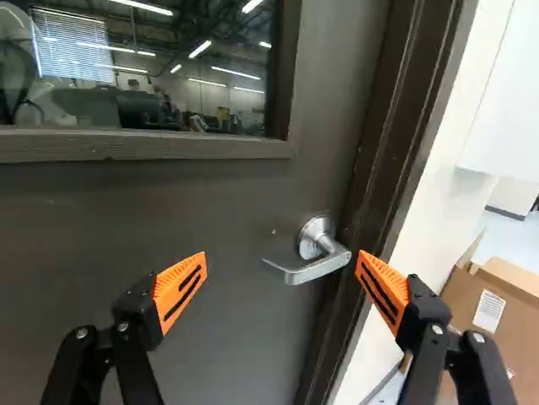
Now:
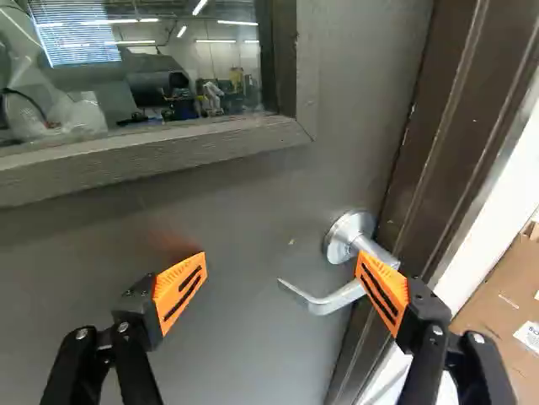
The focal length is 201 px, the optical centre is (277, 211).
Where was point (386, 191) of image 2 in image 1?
[343, 205]
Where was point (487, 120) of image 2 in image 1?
[401, 157]
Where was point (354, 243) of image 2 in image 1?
[320, 241]
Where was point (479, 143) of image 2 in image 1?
[398, 171]
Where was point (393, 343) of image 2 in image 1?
[351, 343]
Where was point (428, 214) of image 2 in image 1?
[371, 222]
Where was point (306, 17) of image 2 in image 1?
[296, 86]
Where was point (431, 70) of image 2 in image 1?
[369, 125]
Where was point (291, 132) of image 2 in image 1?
[281, 148]
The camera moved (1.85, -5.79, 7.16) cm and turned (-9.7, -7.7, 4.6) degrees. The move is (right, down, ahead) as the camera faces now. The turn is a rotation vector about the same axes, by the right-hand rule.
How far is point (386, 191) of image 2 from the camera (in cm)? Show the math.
In image 1: (343, 205)
Lens distortion: small
With the camera's turn undone = (343, 205) rotated by (9.7, 7.7, -4.6) degrees = (374, 162)
Parallax in y = 162 - 191 = -29 px
Pixels from centre = 162 - 211 = -49 px
Depth = (focal length · move down - pixels from centre · move ahead) / parallax = (201 · (-5.79) - (-49) · 7.16) / (-29) = (-1163.79 - (-350.84)) / (-29) = -812.95 / (-29) = 28.0 cm
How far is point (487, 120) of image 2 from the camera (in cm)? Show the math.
In image 1: (401, 157)
Lens distortion: too large to triangulate
Estimated depth ≈ 17.9 cm
